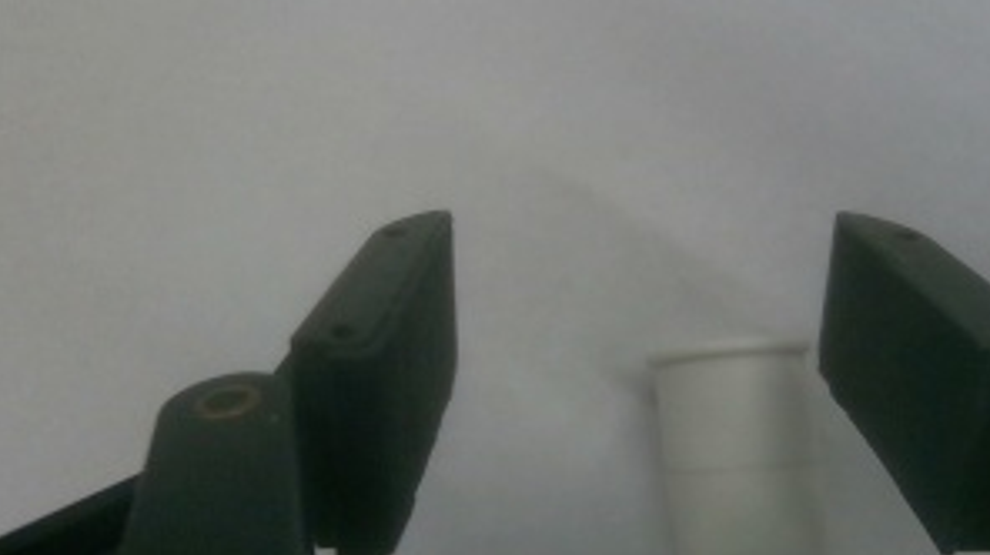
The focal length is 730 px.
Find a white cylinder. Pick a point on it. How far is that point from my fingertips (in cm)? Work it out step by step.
Where the fingertips would meet: at (631, 269), depth: about 11.2 cm
White cylinder: at (730, 389), depth: about 10.6 cm
Ahead = object depth - fingertip depth = 10.6 - 11.2 = -0.6 cm
Right of the fingertips: about 1.4 cm
Down from the fingertips: about 1.7 cm
Straight-line distance = sqrt(ahead^2 + right^2 + down^2) = sqrt((-0.6)^2 + 1.4^2 + 1.7^2) = 2.3 cm
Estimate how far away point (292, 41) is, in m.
0.16
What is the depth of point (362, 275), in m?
0.08
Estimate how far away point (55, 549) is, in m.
0.06
